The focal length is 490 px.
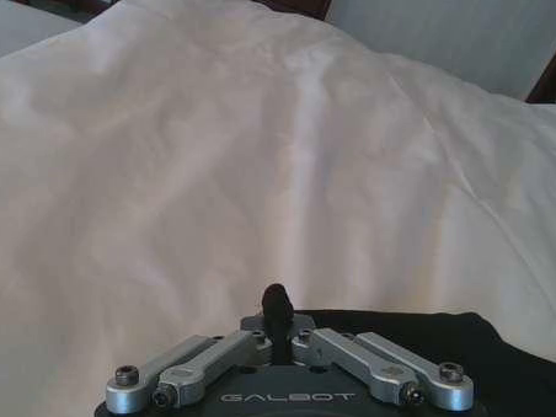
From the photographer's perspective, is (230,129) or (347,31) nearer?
(230,129)

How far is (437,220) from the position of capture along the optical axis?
42.8 cm

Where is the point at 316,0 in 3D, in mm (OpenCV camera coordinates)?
(208, -1131, 2662)

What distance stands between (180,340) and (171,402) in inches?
3.91

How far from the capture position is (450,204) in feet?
1.533

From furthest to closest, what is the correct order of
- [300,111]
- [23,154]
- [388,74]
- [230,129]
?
[388,74] → [300,111] → [230,129] → [23,154]

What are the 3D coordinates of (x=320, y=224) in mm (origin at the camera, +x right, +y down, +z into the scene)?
(30, 12, 355)

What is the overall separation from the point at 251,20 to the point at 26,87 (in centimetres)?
75.7

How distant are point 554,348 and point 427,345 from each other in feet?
0.352

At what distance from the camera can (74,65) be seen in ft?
1.327

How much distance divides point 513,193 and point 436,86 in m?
0.505

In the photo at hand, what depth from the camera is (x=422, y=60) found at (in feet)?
10.842

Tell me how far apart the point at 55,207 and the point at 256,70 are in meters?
0.478

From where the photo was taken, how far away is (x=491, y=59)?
130.83 inches

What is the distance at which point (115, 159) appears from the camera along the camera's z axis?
317 millimetres

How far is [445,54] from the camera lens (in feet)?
10.841

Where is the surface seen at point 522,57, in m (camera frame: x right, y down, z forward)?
(1.614, -1.003, 3.318)

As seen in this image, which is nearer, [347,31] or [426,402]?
[426,402]

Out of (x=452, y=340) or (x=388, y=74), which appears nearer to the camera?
(x=452, y=340)

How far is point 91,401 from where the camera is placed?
0.581ft

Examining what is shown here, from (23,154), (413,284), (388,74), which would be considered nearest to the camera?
(23,154)

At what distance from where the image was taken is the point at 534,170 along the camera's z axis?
0.719 m

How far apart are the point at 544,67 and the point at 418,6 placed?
0.966m
